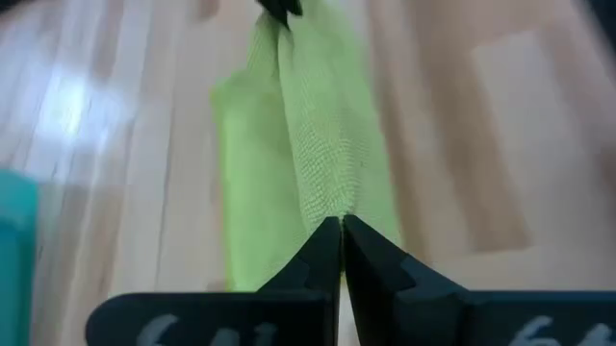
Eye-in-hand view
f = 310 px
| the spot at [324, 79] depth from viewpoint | 15.5 cm |
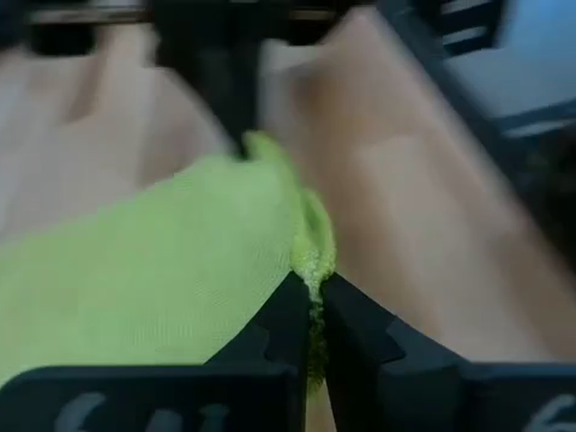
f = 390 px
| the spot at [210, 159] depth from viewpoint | 23.3 cm |
